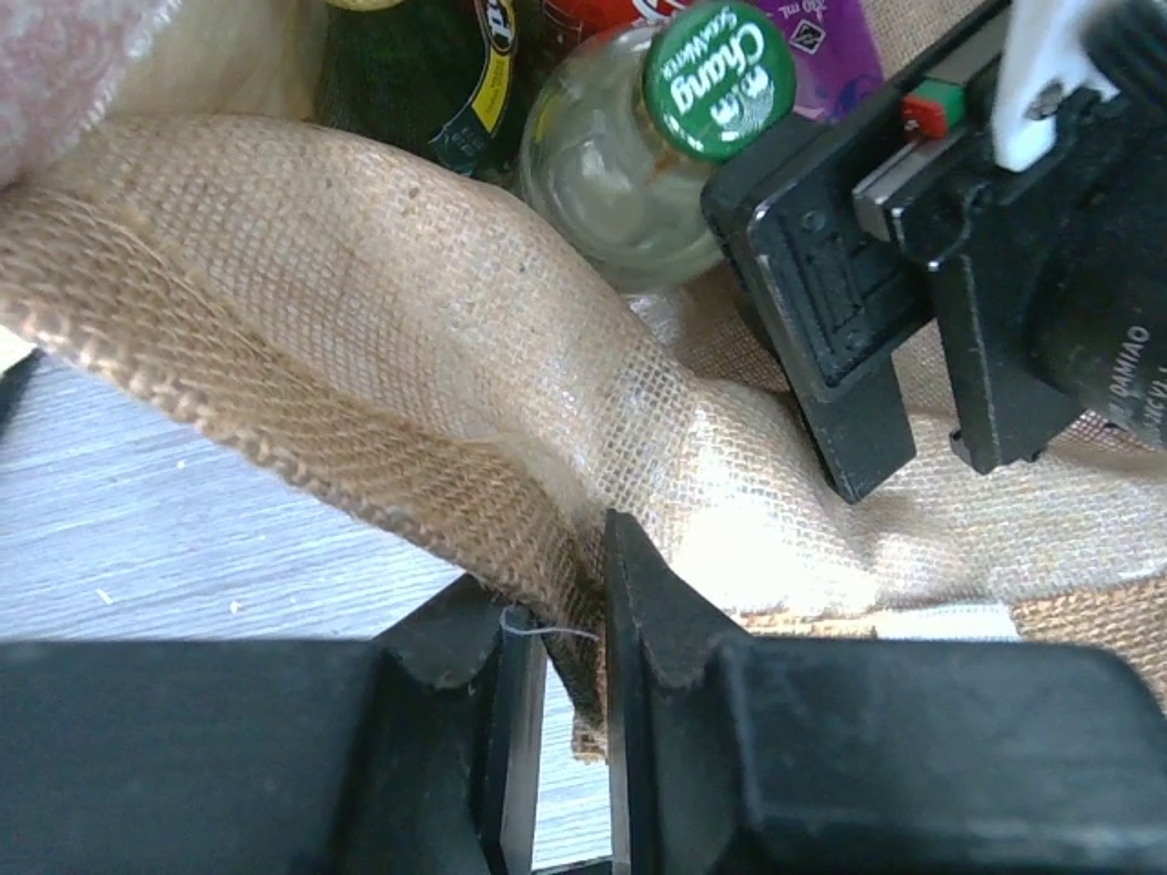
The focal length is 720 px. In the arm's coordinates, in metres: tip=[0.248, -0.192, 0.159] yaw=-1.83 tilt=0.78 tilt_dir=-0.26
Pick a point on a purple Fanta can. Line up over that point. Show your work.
Purple Fanta can: pixel (828, 35)
Spot straight below the gripper: (572, 521)
Error right in the picture ≈ 0.075 m
Error up in the picture ≈ 0.134 m
Picture right, in the arm's axes = (cos(yaw), sin(yaw)) = (cos(-1.83), sin(-1.83)) = (-0.256, -0.967)
Picture up, in the arm's axes = (-sin(yaw), cos(yaw)) = (0.967, -0.256)
Move = error right * picture right + error up * picture up = 0.075 * (-0.256, -0.967) + 0.134 * (0.967, -0.256) = (0.110, -0.107) m
Target = tip + move = (0.248, -0.192) + (0.110, -0.107) = (0.358, -0.299) m
Length of the move = sqrt(0.110^2 + (-0.107)^2) = 0.153 m
Lined up to begin with (within 0.02 m)? 0.153 >= 0.02, so no
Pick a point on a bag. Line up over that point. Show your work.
Bag: pixel (341, 308)
Spot straight below the gripper: (572, 521)
Error right in the picture ≈ -0.040 m
Error up in the picture ≈ 0.041 m
Picture right, in the arm's axes = (cos(yaw), sin(yaw)) = (cos(-1.83), sin(-1.83)) = (-0.256, -0.967)
Picture up, in the arm's axes = (-sin(yaw), cos(yaw)) = (0.967, -0.256)
Move = error right * picture right + error up * picture up = -0.040 * (-0.256, -0.967) + 0.041 * (0.967, -0.256) = (0.050, 0.028) m
Target = tip + move = (0.248, -0.192) + (0.050, 0.028) = (0.298, -0.164) m
Length of the move = sqrt(0.050^2 + 0.028^2) = 0.057 m
Lined up to begin with (within 0.02 m)? 0.057 >= 0.02, so no
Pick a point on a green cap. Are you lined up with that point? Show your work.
Green cap: pixel (739, 81)
Spot straight below the gripper: (572, 521)
Error right in the picture ≈ 0.031 m
Error up in the picture ≈ 0.088 m
Picture right, in the arm's axes = (cos(yaw), sin(yaw)) = (cos(-1.83), sin(-1.83)) = (-0.256, -0.967)
Picture up, in the arm's axes = (-sin(yaw), cos(yaw)) = (0.967, -0.256)
Move = error right * picture right + error up * picture up = 0.031 * (-0.256, -0.967) + 0.088 * (0.967, -0.256) = (0.077, -0.053) m
Target = tip + move = (0.248, -0.192) + (0.077, -0.053) = (0.325, -0.245) m
Length of the move = sqrt(0.077^2 + (-0.053)^2) = 0.093 m
Lined up (within 0.02 m)? 0.093 >= 0.02, so no
